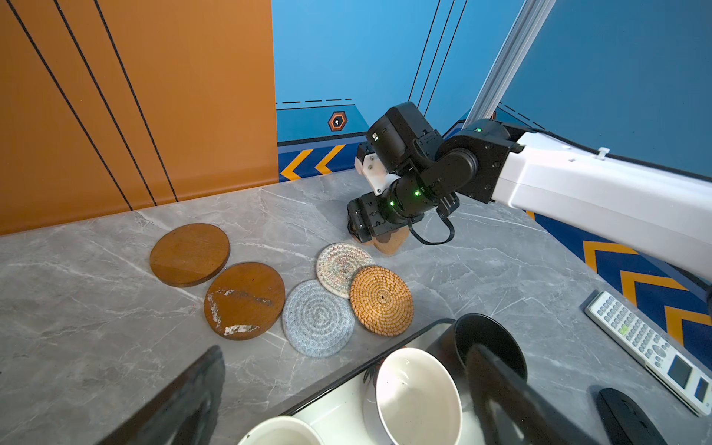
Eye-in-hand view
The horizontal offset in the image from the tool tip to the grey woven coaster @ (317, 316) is 4.1 cm left.
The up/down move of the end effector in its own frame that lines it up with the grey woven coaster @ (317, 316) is 19.8 cm down.
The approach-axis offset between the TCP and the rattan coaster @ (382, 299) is 23.9 cm.
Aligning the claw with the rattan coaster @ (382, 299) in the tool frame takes 5.9 cm right and 19.8 cm down.
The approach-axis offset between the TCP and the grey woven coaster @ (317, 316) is 20.8 cm.
